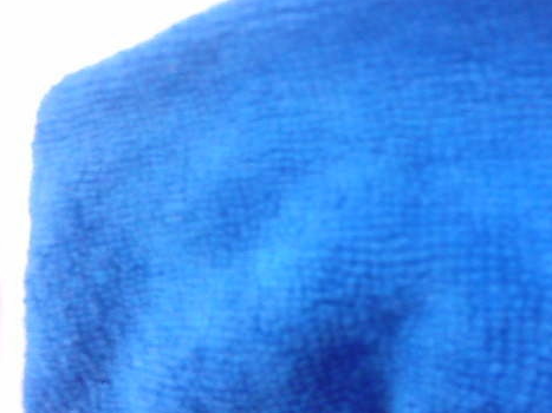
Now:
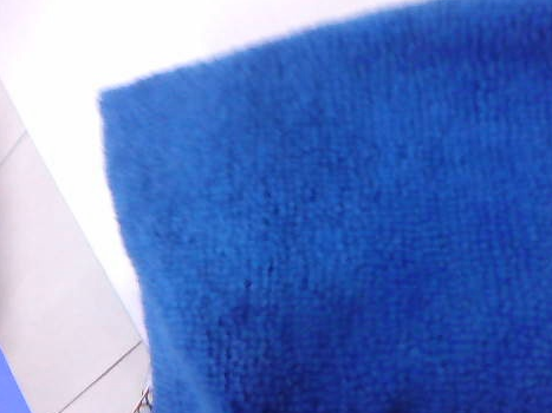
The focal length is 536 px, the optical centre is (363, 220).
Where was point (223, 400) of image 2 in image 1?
moved
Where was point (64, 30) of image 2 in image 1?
out of view
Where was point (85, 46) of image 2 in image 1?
out of view
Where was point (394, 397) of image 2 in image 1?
moved
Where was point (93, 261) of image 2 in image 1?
out of view
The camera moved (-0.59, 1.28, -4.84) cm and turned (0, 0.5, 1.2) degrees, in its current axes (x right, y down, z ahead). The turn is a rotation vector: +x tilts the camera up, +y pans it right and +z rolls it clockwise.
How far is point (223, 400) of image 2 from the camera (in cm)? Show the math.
Match in image 1: it moved, so can't triangulate
Estimated depth ≈ 10.8 cm
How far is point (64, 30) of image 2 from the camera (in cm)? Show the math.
Match in image 1: out of view, so can't triangulate
Estimated depth ≈ 20.0 cm
